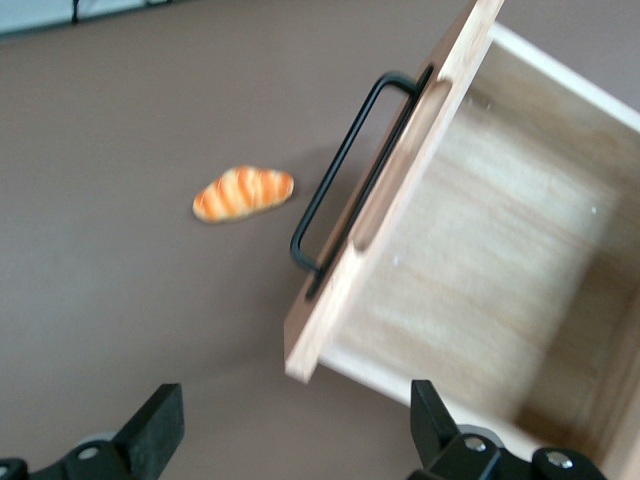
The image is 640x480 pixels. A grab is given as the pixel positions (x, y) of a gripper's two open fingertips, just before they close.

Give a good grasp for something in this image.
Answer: [[238, 162], [252, 222]]

